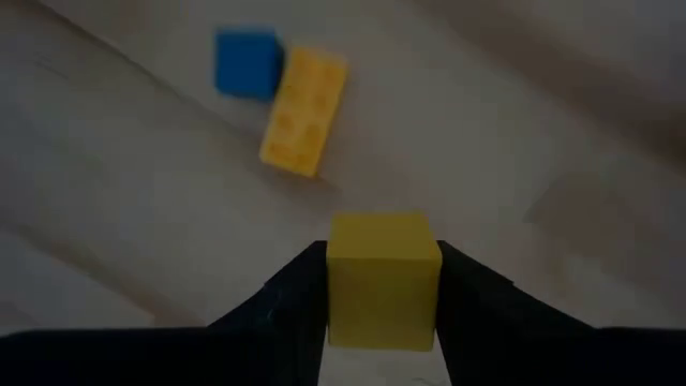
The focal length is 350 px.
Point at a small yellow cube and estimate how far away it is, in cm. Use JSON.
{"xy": [383, 280], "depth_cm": 8.7}
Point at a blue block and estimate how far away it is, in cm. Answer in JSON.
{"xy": [247, 64], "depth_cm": 17.4}
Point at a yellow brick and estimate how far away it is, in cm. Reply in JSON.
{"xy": [303, 109], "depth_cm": 18.5}
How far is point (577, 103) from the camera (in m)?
0.199
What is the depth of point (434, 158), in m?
0.207
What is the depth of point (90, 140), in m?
0.213
